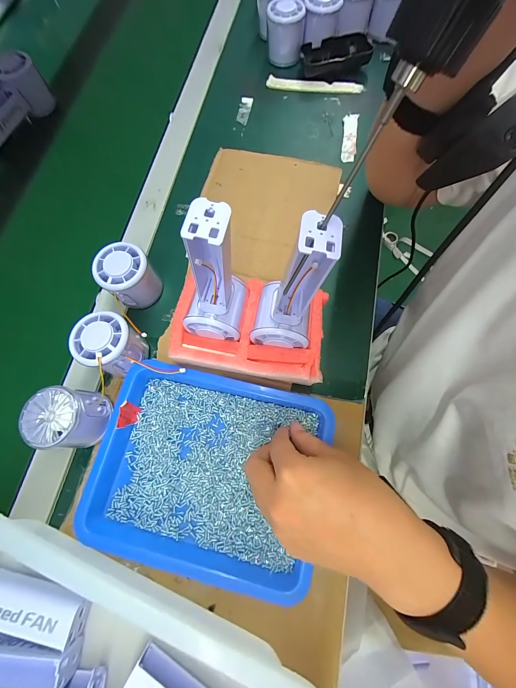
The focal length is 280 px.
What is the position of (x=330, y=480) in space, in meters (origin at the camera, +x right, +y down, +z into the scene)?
(0.050, 0.094, 0.190)

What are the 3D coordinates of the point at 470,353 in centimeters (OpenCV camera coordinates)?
(19.4, 0.9, 25.1)

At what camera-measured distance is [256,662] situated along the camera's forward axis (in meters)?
0.175

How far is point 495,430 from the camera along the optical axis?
215mm

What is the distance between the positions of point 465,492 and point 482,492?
0.023 metres

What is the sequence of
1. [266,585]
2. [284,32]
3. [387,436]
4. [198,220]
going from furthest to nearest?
1. [284,32]
2. [387,436]
3. [266,585]
4. [198,220]

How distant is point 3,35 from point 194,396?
2.431 ft

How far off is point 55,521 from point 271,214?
42.6 cm

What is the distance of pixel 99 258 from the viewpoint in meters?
0.293

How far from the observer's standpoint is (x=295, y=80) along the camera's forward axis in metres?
0.427

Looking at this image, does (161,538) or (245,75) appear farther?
(245,75)

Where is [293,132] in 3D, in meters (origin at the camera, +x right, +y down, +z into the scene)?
(0.053, -0.317, 0.413)

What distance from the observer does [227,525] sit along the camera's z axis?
26.5cm

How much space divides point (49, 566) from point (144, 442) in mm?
115

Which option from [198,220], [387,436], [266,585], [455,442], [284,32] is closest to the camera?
[198,220]

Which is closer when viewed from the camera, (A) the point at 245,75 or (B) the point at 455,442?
(B) the point at 455,442

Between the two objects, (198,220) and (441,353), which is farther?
(441,353)

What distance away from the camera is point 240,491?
268 mm

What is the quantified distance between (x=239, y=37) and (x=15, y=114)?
36.9cm

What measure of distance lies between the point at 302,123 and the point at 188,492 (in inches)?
20.41

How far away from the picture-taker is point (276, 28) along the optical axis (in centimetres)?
40.5

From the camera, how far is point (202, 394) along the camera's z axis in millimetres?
300

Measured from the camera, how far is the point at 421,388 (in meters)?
0.308
